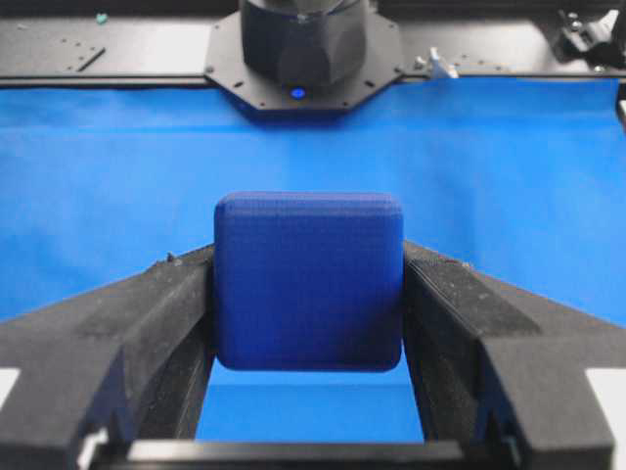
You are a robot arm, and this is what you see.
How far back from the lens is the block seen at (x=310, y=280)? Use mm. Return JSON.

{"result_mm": 138}

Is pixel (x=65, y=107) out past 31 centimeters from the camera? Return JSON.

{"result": true}

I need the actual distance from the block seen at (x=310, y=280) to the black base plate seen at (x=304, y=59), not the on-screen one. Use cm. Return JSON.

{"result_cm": 46.1}

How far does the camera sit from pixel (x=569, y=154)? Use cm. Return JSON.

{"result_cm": 56.1}

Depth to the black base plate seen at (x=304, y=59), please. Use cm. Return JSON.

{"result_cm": 56.8}

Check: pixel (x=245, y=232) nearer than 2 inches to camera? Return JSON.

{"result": false}

